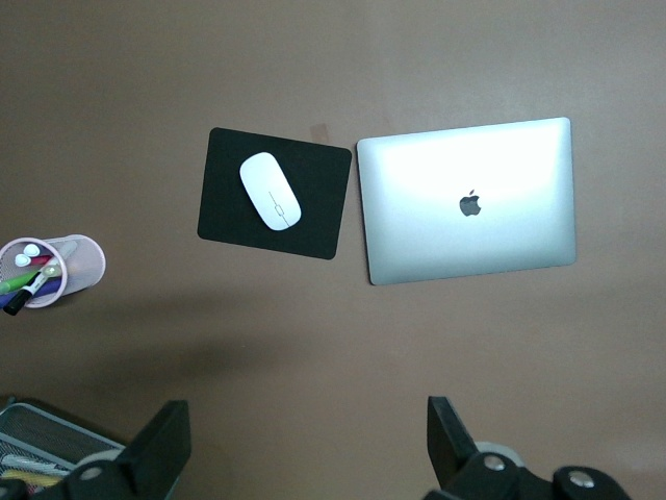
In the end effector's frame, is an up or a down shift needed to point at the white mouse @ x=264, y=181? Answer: up
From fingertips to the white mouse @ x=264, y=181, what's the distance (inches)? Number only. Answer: 17.4
